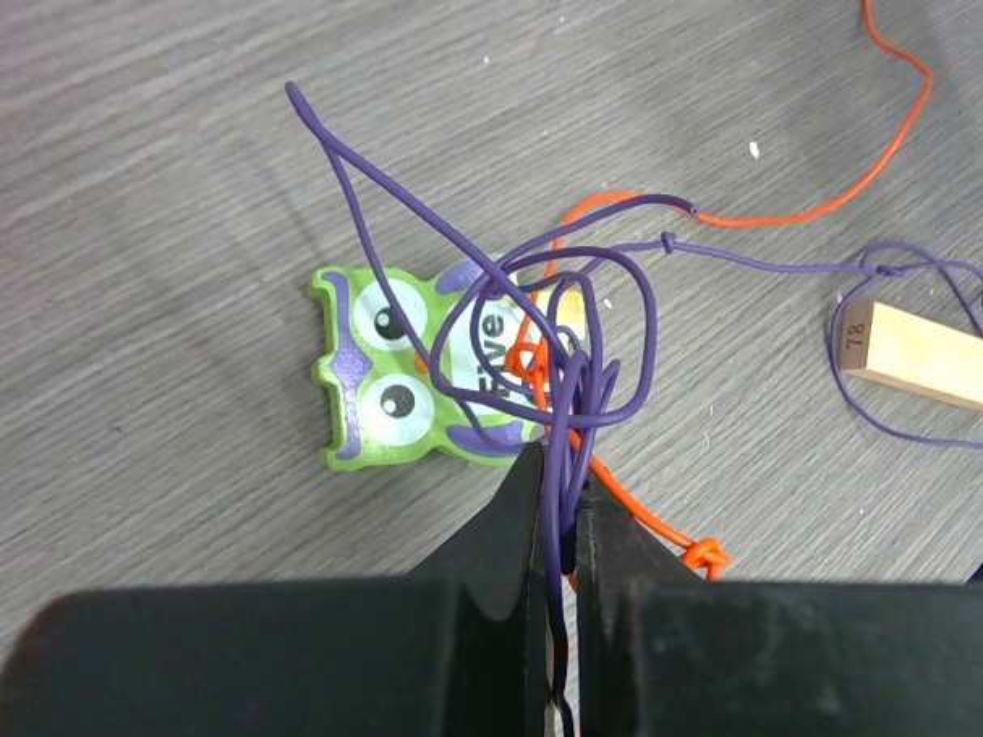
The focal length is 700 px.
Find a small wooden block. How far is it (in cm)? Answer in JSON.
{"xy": [925, 357], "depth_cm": 25.2}
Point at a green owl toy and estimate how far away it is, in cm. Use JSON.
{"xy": [399, 381], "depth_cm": 16.9}
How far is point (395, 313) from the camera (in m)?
0.169
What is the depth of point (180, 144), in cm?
16.7
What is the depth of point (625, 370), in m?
0.216
